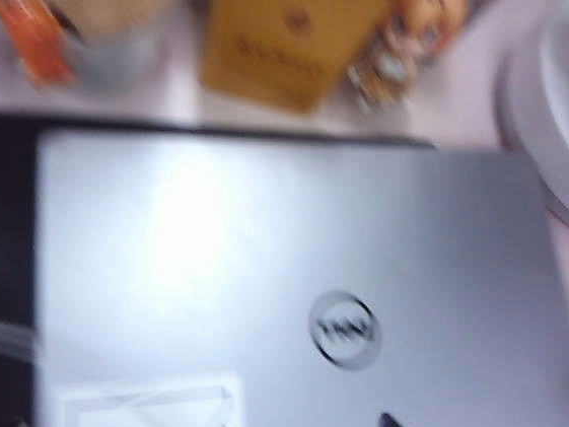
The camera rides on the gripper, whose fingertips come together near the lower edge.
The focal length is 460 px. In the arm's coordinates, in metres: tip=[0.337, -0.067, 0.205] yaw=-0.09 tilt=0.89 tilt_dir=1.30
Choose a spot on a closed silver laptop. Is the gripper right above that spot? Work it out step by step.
Closed silver laptop: pixel (276, 264)
Spot straight below the gripper: (172, 406)
Error right in the picture: about 0.053 m
Error up in the picture: about 0.077 m
Picture right, in the arm's axes = (cos(yaw), sin(yaw)) = (cos(-0.09), sin(-0.09)) = (0.996, -0.090)
Picture up, in the arm's axes = (-sin(yaw), cos(yaw)) = (0.090, 0.996)
Move = error right * picture right + error up * picture up = 0.053 * (0.996, -0.090) + 0.077 * (0.090, 0.996) = (0.060, 0.072) m
Goal = tip + move = (0.337, -0.067) + (0.060, 0.072) = (0.397, 0.005) m
Distance to move = sqrt(0.060^2 + 0.072^2) = 0.094 m
Lined up (within 0.02 m)? 0.094 >= 0.02, so no
